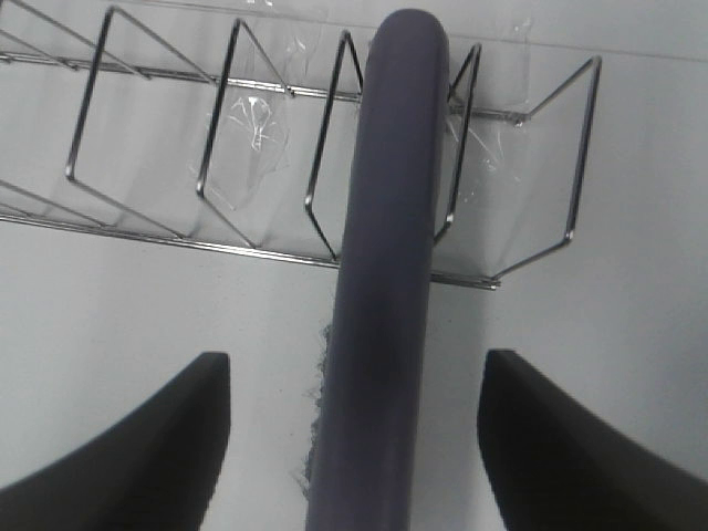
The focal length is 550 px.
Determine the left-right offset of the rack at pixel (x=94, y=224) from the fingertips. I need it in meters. 0.124 m to the left to line up with the rack at pixel (x=94, y=224).
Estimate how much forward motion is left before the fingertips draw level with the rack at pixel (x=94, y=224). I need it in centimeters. 16.0 cm from the fingertips.
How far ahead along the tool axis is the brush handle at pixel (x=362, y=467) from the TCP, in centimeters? Approximately 2.0 cm.
